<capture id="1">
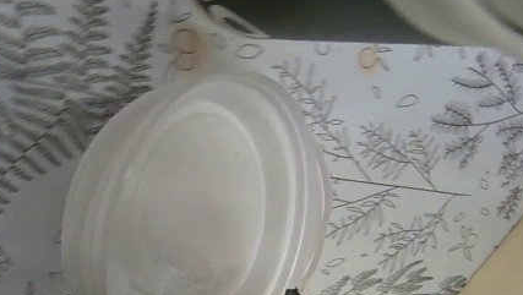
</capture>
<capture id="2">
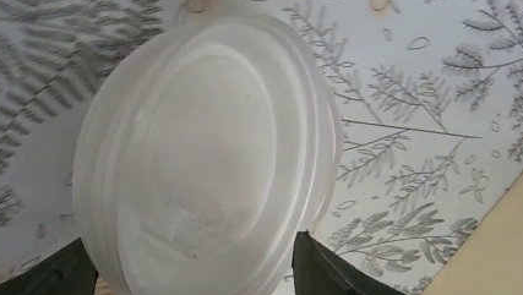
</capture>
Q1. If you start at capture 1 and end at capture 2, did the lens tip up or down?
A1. down

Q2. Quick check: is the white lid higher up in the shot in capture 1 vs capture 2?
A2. no

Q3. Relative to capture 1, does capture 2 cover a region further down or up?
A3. down

